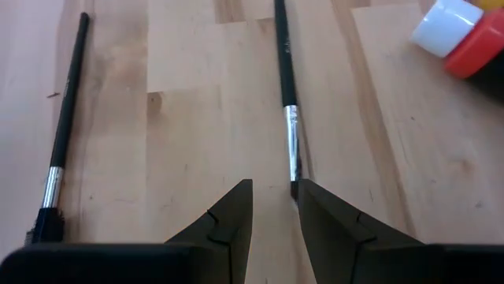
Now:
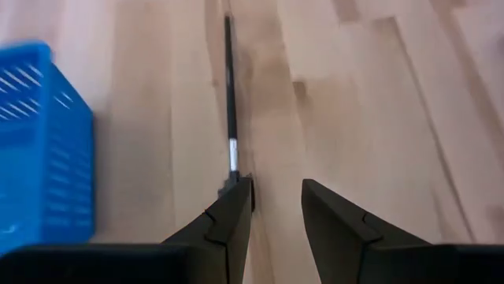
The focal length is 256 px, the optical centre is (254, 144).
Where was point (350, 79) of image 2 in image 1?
[217, 89]
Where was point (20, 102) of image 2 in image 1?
out of view
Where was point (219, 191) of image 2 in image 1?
[29, 232]
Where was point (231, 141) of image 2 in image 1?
[52, 169]
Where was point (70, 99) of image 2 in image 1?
out of view
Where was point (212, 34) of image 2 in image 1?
[65, 36]
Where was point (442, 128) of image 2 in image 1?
[321, 151]
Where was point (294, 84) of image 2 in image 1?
[149, 95]
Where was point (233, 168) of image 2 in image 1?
[46, 205]
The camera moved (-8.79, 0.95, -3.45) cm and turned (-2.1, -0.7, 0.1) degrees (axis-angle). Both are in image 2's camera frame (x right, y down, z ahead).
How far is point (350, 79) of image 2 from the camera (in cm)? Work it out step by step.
Same point in image 1: (217, 89)
Lens distortion: small
Corrected for the turn = (217, 89) rotated by (2.1, 0.7, -0.1) degrees = (220, 79)
Shift in x = 220 − 350 = -130 px
Pixels from centre = 220 − 254 = -34 px
Depth = (focal length × move right − pixels from centre × move ahead) / shift = (256 × (-8.79) − (-34) × (-3.45)) / (-130) = (-2250.24 − 117.3) / (-130) = -2367.54 / (-130) = 18.2 cm
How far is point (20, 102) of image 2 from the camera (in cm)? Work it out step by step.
Same point in image 1: out of view, so can't triangulate
Depth by eye ≈ 16.0 cm
